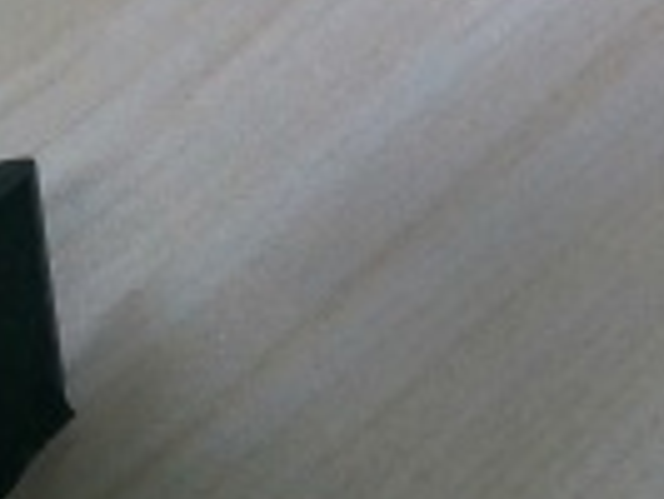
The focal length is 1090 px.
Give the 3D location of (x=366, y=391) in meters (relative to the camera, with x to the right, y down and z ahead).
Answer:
(0.004, 0.013, 0.102)

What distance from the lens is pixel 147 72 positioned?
11.7cm

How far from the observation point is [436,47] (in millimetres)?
113

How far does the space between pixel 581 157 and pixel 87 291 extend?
0.164 feet

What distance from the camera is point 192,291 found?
0.11m

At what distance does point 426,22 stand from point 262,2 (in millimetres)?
18

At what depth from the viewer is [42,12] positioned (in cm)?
12.0

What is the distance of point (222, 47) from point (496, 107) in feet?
0.10

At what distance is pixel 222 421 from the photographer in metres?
0.10

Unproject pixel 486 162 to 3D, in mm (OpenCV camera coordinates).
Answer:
(16, -9, 108)

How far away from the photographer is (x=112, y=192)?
112mm

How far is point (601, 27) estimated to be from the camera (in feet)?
0.37

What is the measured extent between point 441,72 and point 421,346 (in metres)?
0.03

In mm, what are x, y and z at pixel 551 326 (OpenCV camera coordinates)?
(21, 7, 102)

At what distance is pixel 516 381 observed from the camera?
101 mm

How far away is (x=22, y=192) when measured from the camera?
85 mm
